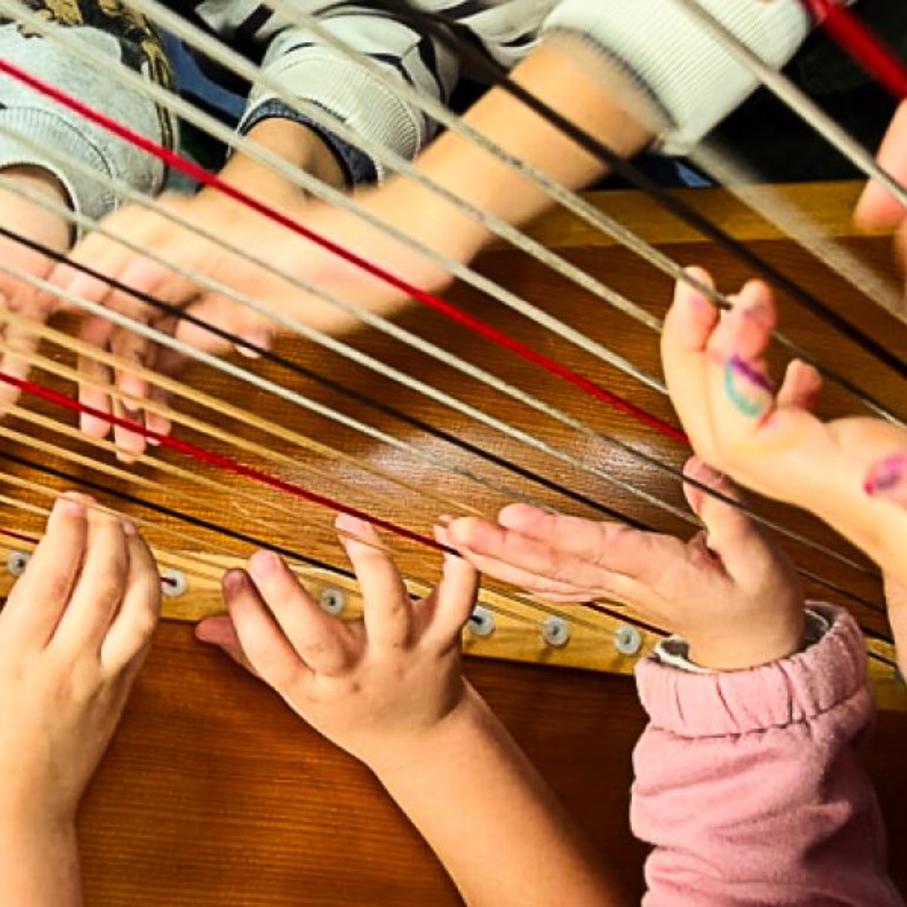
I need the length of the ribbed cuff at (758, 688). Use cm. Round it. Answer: Approx. 8 cm.
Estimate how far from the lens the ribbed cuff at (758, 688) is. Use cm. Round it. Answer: Approx. 65 cm.
